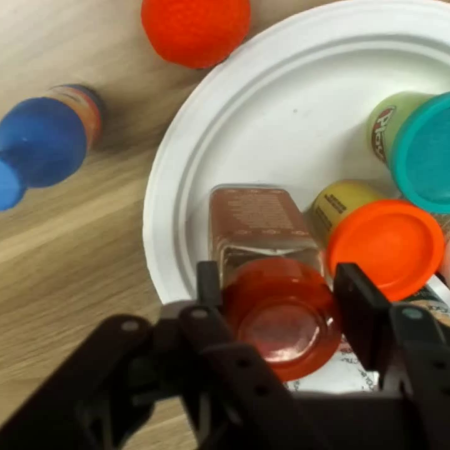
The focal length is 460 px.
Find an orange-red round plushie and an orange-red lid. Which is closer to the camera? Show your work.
Orange-red round plushie: pixel (197, 29), depth ≈ 17.9 cm
Orange-red lid: pixel (280, 311), depth ≈ 15.1 cm
Depths: 15.1 < 17.9
Closer: orange-red lid
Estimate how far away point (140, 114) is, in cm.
23.2
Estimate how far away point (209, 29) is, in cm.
18.0
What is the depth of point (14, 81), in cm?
22.4
